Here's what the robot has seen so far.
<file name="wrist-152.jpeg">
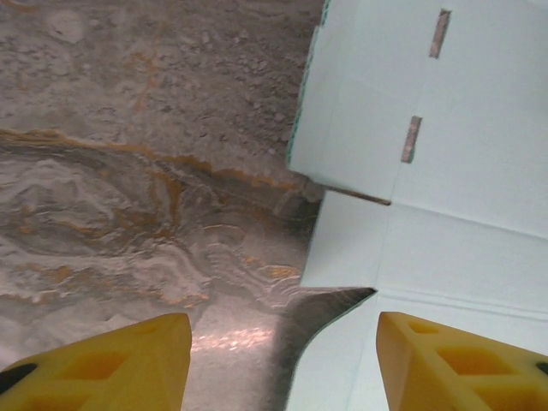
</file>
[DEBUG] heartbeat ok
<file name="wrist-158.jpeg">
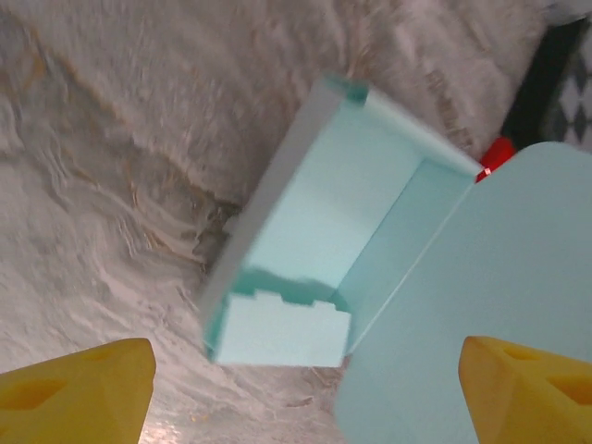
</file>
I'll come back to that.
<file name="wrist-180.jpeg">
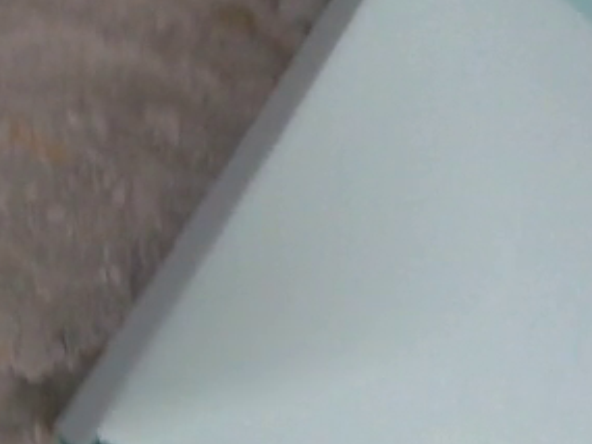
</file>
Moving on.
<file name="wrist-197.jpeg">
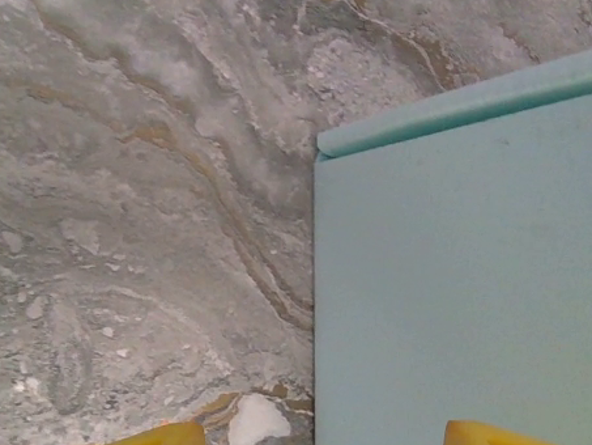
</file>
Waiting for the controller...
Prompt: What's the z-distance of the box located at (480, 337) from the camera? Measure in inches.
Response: roughly 4.7 in

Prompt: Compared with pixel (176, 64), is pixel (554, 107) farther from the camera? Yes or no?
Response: no

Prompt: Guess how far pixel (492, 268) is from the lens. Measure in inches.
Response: roughly 4.7 in

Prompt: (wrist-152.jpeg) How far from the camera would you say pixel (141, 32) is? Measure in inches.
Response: roughly 4.5 in

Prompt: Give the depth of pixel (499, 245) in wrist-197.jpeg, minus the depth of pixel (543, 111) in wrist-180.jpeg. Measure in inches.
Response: -2.9 in

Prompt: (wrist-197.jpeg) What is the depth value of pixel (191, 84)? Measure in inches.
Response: roughly 6.0 in

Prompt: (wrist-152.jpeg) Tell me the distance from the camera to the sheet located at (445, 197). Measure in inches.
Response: roughly 6.0 in

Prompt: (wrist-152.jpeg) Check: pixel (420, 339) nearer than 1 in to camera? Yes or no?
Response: no

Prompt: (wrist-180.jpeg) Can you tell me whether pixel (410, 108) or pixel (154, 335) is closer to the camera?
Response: pixel (154, 335)

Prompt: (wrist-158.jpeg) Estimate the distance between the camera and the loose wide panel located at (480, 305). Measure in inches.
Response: roughly 7.6 in

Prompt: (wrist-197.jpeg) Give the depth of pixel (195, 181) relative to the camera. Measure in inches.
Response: roughly 5.9 in

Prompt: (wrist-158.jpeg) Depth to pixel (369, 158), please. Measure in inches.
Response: roughly 8.9 in

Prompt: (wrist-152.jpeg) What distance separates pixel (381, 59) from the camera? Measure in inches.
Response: roughly 5.4 in

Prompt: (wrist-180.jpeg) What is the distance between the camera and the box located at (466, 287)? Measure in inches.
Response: roughly 6.9 in

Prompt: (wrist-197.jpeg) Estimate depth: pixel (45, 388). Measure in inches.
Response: roughly 5.0 in

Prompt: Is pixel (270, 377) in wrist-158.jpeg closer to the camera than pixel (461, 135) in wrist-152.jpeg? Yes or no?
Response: no

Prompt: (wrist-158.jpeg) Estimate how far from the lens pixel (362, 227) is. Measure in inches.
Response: roughly 10.0 in

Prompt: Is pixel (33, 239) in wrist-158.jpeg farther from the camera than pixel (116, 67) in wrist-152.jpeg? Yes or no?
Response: yes

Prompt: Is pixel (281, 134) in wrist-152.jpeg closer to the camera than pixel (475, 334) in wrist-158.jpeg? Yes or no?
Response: yes

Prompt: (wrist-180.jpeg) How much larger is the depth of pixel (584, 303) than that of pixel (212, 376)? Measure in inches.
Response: roughly 1.5 in

